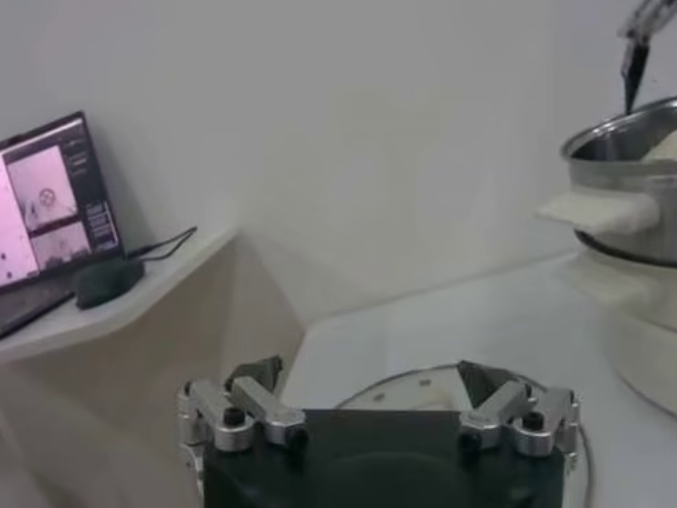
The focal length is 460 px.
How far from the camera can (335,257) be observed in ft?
2.53

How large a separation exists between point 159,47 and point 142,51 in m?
0.03

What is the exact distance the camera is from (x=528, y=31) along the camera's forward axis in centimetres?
62.4

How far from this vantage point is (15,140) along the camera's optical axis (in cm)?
78.2

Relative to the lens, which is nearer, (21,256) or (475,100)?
(475,100)

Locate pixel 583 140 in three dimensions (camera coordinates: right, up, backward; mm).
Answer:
(238, 110, -430)

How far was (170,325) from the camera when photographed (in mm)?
862

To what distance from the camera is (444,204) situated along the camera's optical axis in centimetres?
71.6

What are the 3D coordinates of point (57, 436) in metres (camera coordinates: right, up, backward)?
(-0.606, -0.394, -0.989)

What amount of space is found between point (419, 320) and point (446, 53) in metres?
0.39

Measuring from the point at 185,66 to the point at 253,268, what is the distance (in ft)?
1.12

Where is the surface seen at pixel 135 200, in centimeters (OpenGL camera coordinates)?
(-35.3, 9.2, -80.1)

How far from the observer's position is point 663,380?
354 millimetres

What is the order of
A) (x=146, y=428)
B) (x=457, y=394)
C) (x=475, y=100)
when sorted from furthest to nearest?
(x=146, y=428), (x=475, y=100), (x=457, y=394)

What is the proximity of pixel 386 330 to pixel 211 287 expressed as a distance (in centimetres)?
34.1

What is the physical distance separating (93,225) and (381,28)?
1.845 feet

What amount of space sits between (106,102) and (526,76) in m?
0.66

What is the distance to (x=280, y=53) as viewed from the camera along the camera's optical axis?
689 millimetres

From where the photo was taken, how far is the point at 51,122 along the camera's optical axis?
788mm

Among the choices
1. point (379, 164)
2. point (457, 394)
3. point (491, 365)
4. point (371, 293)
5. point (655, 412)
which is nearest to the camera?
point (655, 412)

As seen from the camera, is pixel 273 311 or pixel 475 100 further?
pixel 273 311

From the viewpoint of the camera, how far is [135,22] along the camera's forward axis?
71.3 cm

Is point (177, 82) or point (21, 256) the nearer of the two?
point (177, 82)
